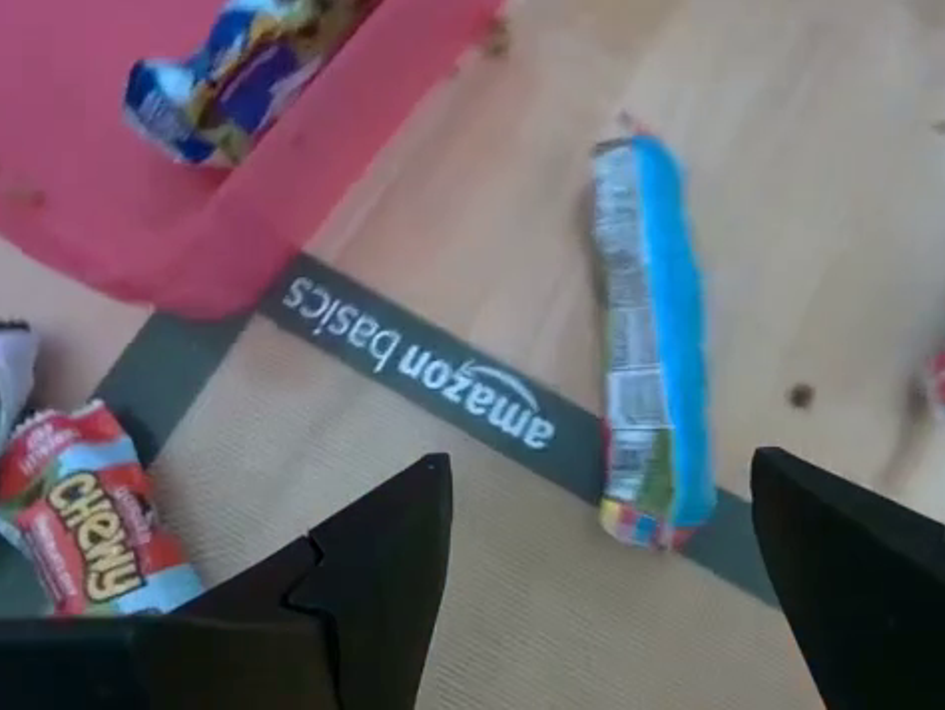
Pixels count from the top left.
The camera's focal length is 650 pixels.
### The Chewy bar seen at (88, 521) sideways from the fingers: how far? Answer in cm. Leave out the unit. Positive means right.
-12.1

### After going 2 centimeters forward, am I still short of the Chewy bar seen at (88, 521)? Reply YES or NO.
YES

